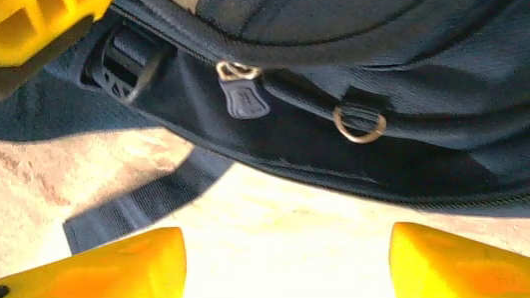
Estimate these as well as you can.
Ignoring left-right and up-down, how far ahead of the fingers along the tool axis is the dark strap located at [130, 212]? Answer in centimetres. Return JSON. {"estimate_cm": 12.1}
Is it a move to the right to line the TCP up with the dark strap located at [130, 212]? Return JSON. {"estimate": false}
